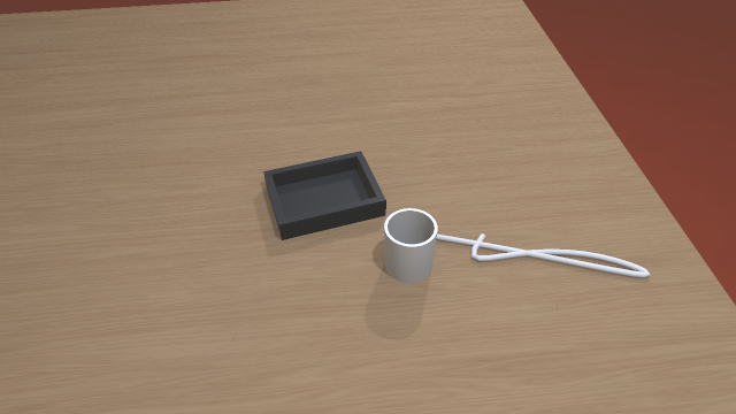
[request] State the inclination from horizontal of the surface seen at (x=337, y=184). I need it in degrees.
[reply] 0°.
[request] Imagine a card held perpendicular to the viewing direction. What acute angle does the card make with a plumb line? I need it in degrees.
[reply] 44°.
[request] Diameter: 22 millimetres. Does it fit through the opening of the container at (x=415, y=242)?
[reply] Yes.
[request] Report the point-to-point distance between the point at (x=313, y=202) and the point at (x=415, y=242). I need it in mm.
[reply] 100 millimetres.
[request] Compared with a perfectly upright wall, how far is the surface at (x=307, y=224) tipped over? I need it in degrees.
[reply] 1°.
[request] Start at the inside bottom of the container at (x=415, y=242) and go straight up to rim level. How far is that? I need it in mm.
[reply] 39 millimetres.
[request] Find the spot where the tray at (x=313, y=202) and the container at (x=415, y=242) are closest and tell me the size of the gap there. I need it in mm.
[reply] 38 millimetres.
